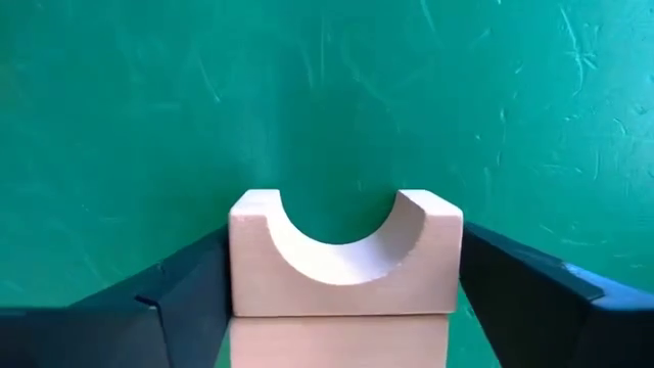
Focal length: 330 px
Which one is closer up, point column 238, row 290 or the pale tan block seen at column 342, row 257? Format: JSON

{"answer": "point column 238, row 290"}

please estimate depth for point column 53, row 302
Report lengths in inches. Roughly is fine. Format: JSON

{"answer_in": 5}

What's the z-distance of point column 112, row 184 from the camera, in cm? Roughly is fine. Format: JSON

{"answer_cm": 11}

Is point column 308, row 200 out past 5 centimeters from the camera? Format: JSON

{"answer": true}

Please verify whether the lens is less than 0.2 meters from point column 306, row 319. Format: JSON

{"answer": true}

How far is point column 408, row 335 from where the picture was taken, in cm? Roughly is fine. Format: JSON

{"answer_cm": 9}

